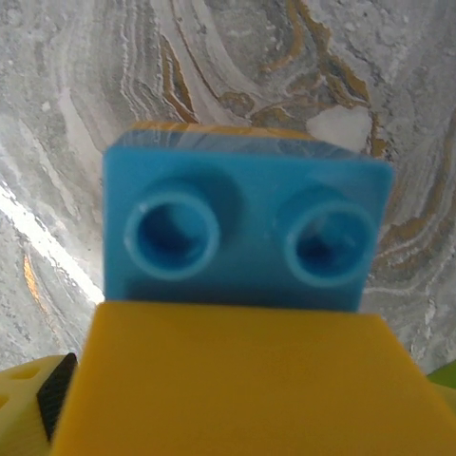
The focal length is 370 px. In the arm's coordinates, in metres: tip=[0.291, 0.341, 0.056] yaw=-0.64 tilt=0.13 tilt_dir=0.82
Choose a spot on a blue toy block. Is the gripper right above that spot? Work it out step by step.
Blue toy block: pixel (252, 286)
Going straight down, the gripper lands at: (178, 293)
Error right in the picture: about 0.014 m
Error up in the picture: about 0.030 m
Picture right, in the arm's axes = (cos(yaw), sin(yaw)) = (cos(-0.64), sin(-0.64)) = (0.802, -0.597)
Picture up, in the arm's axes = (-sin(yaw), cos(yaw)) = (0.597, 0.802)
Move = error right * picture right + error up * picture up = 0.014 * (0.802, -0.597) + 0.030 * (0.597, 0.802) = (0.029, 0.016) m
New position = tip + move = (0.291, 0.341) + (0.029, 0.016) = (0.320, 0.357) m
Distance to move = sqrt(0.029^2 + 0.016^2) = 0.033 m
Lined up (within 0.02 m)? 0.033 >= 0.02, so no
